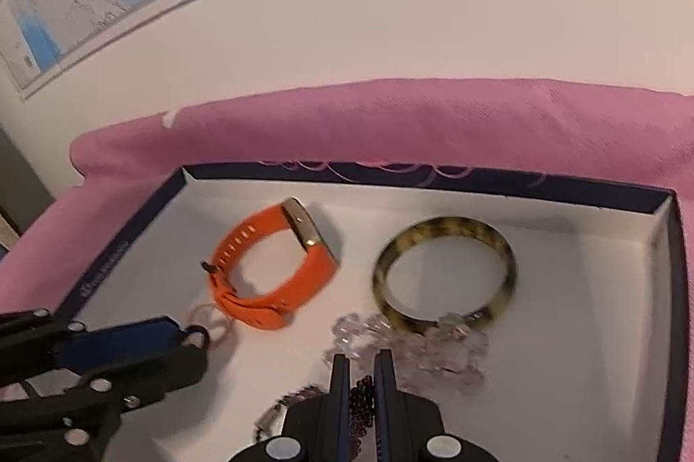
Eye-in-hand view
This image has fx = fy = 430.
From the image, the width of the orange watch @ column 265, row 312 is estimated at 5.9 centimetres.
The distance from the camera to the orange watch @ column 265, row 312 is 17.8 centimetres.
